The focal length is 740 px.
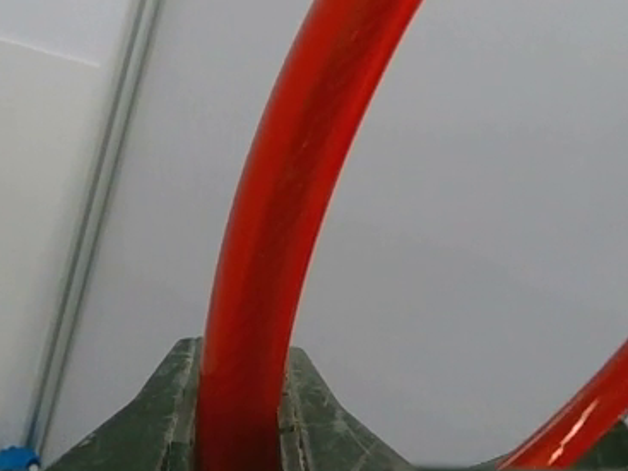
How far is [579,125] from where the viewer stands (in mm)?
784

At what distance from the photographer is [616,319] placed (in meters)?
0.774

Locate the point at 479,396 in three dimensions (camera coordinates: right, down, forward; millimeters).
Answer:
(180, 177, 823)

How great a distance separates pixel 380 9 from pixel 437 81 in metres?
0.762

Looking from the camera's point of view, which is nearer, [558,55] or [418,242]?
[558,55]

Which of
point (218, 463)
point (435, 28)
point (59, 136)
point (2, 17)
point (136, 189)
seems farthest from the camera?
point (136, 189)

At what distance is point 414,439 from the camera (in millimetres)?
850

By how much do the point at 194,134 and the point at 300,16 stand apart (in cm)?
19.7

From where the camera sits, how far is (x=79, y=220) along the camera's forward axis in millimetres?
987

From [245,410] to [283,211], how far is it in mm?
30

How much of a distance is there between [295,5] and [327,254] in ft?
0.978

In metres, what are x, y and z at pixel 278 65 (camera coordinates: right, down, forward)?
(-0.046, -0.204, 0.901)

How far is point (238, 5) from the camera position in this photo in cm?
91.8

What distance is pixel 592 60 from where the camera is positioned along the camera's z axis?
0.779 metres

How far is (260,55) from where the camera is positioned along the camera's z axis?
91.0 centimetres

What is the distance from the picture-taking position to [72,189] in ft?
3.124

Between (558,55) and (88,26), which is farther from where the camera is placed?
(88,26)

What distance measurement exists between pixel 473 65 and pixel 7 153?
53.1 cm

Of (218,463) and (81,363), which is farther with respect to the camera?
(81,363)

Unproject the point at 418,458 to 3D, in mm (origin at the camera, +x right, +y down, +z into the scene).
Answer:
(117, 255, 847)

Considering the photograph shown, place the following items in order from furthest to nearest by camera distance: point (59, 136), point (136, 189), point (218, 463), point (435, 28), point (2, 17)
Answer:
1. point (136, 189)
2. point (59, 136)
3. point (435, 28)
4. point (2, 17)
5. point (218, 463)

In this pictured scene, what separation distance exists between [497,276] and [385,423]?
0.213 meters

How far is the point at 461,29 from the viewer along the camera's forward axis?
2.704 ft
